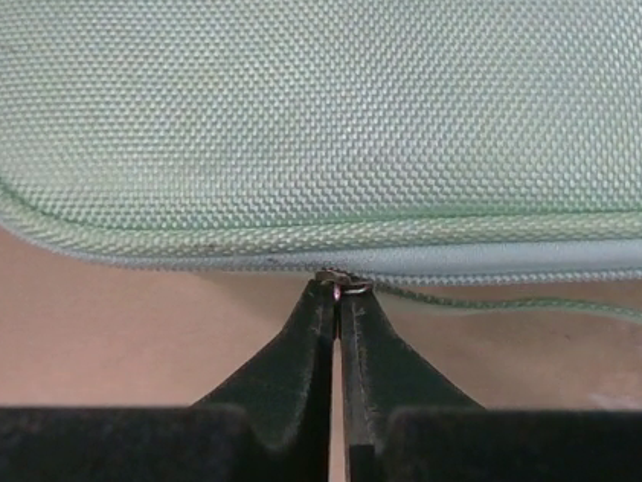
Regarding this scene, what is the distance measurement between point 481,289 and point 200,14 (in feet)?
0.397

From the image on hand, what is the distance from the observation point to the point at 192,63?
0.132m

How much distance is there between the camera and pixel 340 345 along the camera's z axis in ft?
0.372

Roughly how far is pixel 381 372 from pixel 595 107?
68 millimetres

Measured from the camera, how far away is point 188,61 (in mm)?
132

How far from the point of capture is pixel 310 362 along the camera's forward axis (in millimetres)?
96

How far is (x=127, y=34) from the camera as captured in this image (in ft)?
0.438

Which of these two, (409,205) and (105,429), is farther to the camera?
(409,205)

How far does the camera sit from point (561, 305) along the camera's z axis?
0.204 m

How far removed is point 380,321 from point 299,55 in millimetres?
55

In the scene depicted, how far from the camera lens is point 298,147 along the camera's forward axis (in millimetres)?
128

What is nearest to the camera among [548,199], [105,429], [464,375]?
[105,429]

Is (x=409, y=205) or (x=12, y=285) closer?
(x=409, y=205)

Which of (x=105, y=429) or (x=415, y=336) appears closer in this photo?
(x=105, y=429)

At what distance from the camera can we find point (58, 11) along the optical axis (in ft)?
0.441

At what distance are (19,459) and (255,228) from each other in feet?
0.305

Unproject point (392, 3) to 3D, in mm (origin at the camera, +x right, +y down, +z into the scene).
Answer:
(14, -47, 130)

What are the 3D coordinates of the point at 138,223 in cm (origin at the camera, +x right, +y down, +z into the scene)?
(-3.5, -0.3, 12.7)

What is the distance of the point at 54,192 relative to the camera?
0.420 ft

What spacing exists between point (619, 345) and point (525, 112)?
11.1 cm

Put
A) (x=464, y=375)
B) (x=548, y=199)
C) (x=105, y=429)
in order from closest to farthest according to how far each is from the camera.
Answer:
(x=105, y=429), (x=548, y=199), (x=464, y=375)

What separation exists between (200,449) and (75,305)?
0.199m

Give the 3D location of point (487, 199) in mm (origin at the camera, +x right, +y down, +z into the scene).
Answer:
(31, -8, 122)
